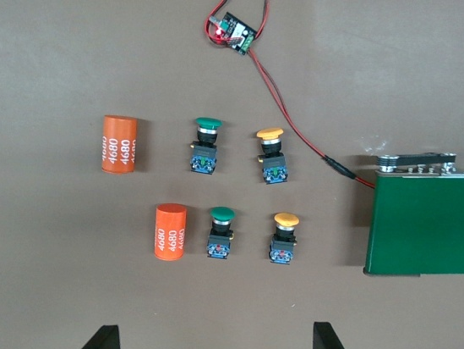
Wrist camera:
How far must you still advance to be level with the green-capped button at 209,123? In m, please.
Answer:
0.310 m in the pointing direction.
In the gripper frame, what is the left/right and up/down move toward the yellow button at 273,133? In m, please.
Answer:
Aligning the claw with the yellow button at 273,133 in the tool frame takes 0.058 m right and 0.139 m up.
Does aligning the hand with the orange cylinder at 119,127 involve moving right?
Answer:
No.
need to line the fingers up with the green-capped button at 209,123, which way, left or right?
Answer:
Should be left.
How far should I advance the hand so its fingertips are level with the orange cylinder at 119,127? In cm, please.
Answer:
I'd say 30.5 cm.
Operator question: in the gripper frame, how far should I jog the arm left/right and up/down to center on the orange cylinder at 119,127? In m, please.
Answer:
The gripper should go 0.157 m left and 0.147 m up.
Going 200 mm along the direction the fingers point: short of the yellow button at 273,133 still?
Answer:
Yes.
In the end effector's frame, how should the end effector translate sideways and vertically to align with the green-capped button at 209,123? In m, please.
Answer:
Shift 0.033 m left and 0.153 m up.
